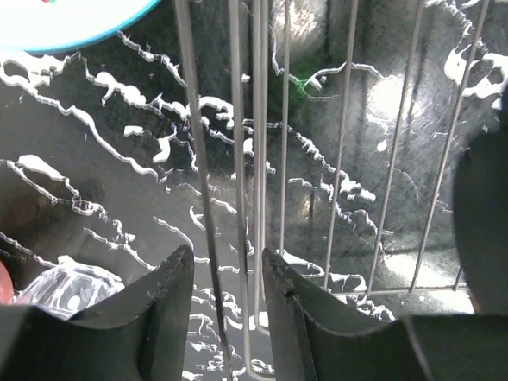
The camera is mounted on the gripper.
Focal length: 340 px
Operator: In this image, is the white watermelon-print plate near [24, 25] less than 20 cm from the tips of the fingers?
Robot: Yes.
